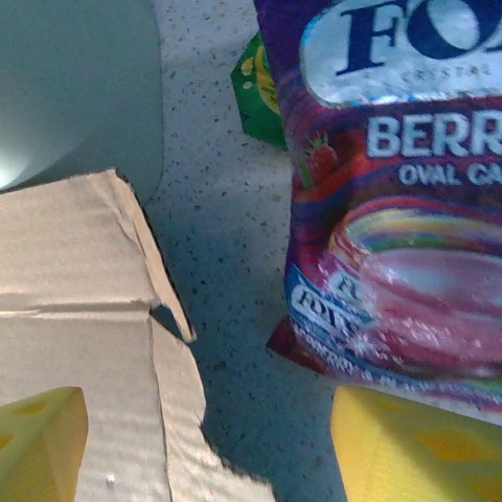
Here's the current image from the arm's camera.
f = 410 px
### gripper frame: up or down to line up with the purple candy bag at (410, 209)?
Move up.

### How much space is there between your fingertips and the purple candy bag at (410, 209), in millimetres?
It measures 76 mm.

